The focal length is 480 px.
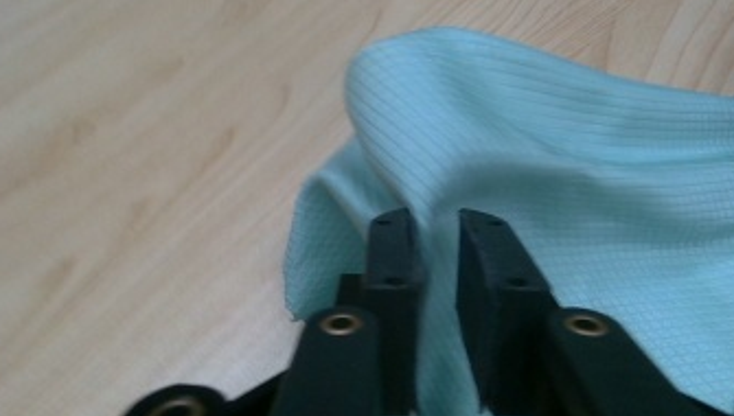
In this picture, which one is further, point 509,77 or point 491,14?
point 491,14

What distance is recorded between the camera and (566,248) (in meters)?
0.153

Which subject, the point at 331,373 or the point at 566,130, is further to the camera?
the point at 566,130

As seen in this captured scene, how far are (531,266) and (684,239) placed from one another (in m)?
0.112

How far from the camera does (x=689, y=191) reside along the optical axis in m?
0.154

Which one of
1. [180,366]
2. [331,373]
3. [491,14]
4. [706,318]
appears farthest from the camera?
[491,14]

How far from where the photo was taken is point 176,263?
0.188m

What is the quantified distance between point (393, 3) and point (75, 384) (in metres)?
0.219

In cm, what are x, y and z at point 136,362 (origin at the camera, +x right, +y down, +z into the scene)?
(-8.1, 5.5, 17.0)

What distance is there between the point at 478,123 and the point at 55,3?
0.281 meters

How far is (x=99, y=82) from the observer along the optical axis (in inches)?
9.73

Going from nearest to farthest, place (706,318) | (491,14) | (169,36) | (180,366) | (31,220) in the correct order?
(706,318) < (180,366) < (31,220) < (491,14) < (169,36)

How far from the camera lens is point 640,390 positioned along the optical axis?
55 millimetres

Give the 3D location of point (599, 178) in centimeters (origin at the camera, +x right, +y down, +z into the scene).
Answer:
(7.3, -0.9, 14.7)

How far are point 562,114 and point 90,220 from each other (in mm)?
191

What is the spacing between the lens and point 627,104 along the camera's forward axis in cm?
16.6

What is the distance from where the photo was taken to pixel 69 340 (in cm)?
17.8

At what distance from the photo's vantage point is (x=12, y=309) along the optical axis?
187 millimetres

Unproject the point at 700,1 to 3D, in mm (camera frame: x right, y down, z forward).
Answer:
(159, -99, 221)

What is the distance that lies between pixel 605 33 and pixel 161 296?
0.734 feet

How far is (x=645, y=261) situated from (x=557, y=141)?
0.166 ft

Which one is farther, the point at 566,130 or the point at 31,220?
the point at 31,220

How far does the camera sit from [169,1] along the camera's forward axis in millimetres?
274
